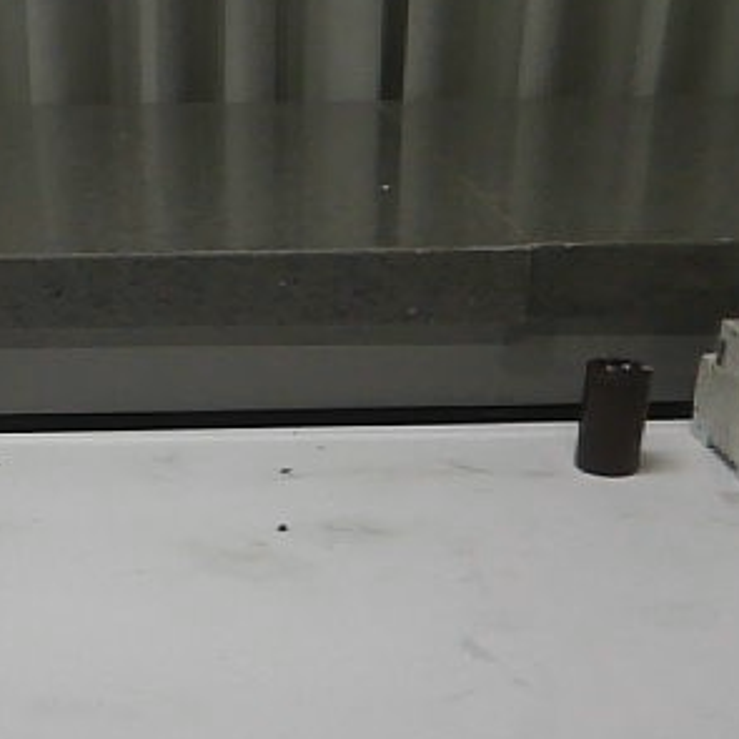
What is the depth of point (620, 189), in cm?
127.6
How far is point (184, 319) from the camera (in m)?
0.63
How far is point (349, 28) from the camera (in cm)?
119.1
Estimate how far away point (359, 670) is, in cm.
44.4
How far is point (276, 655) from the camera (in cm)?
45.4
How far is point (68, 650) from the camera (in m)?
0.46
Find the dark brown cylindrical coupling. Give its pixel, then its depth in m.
(612, 392), 0.576 m
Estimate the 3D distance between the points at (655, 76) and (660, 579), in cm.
90.0
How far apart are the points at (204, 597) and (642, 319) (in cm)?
29.6
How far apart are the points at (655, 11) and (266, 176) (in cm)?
40.8
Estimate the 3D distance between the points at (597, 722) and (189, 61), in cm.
101.4
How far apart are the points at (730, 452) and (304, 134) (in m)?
0.79
